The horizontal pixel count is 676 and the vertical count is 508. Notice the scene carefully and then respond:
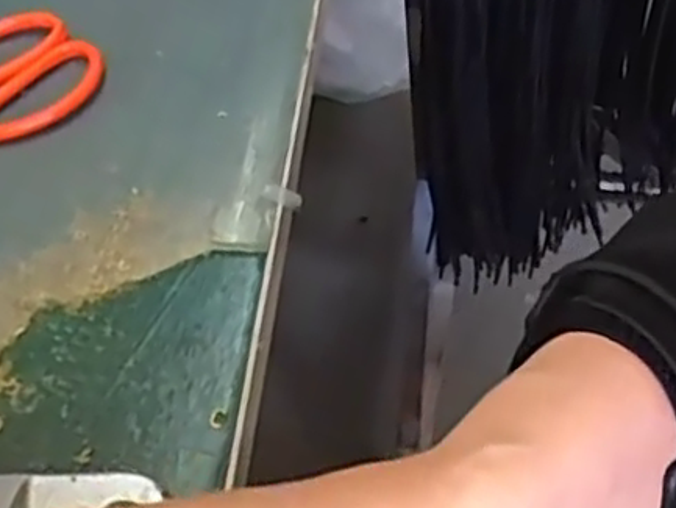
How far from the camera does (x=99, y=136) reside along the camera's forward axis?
438 millimetres

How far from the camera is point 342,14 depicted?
1.34 meters

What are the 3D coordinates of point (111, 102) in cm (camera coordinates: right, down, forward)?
(-10.3, -7.1, 45.5)

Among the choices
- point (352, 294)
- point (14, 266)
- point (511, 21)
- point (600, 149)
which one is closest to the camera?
point (14, 266)

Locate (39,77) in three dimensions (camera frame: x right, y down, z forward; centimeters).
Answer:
(-13.7, -8.3, 46.1)

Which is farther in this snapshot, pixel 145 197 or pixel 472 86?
pixel 472 86

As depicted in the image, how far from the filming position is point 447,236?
967 mm

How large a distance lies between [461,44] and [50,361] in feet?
1.57

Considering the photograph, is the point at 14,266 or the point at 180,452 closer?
the point at 180,452

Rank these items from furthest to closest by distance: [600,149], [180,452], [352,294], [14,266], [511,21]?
[352,294] > [600,149] > [511,21] > [14,266] > [180,452]

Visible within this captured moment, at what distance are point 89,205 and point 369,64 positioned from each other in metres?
1.04

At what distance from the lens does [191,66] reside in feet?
1.51

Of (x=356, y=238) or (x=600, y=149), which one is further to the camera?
(x=356, y=238)

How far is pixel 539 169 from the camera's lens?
870mm

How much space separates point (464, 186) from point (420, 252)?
0.17 metres

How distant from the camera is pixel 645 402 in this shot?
230 millimetres

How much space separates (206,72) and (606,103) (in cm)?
61.6

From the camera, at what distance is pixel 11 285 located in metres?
0.40

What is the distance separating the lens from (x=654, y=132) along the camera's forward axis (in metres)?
0.95

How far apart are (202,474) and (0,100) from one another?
8.21 inches

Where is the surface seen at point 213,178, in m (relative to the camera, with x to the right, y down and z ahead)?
(-0.052, -0.033, 0.419)

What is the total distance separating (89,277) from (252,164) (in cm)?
7.8

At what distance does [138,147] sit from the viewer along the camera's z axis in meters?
0.43
